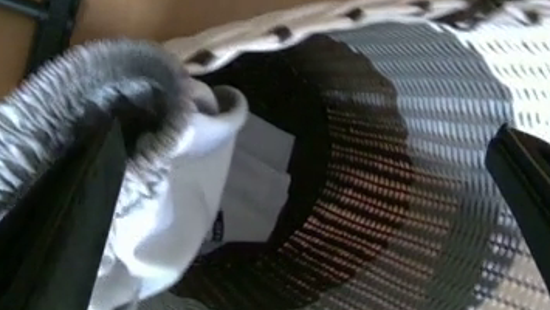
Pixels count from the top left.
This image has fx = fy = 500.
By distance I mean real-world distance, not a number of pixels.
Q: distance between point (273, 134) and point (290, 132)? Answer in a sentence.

My estimate is 34 millimeters.

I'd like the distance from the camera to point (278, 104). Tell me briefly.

Roughly 718 millimeters from the viewpoint.

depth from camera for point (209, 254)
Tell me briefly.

Around 684 millimeters.

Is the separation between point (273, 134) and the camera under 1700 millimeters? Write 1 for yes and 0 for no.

1

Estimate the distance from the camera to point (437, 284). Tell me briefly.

Around 579 millimeters.

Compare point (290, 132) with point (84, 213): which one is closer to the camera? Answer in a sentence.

Point (84, 213) is closer to the camera.

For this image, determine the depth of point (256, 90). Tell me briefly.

700 millimeters, roughly.

